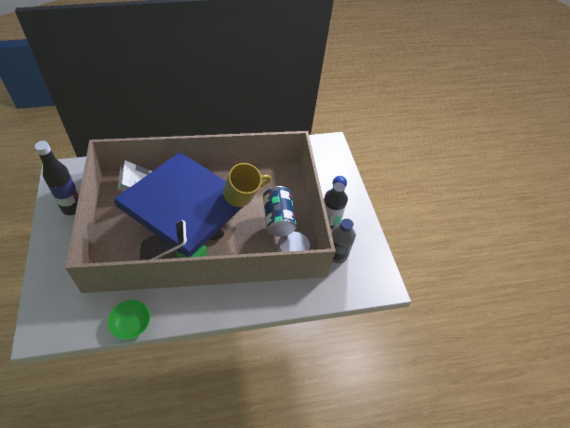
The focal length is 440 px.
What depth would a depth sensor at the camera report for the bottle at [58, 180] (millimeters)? 1046
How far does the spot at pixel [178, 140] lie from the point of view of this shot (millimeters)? 1196
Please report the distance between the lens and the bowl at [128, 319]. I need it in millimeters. 988
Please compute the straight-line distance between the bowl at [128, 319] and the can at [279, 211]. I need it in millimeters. 435
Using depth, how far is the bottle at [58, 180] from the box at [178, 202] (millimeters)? 299
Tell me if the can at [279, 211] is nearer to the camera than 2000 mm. Yes
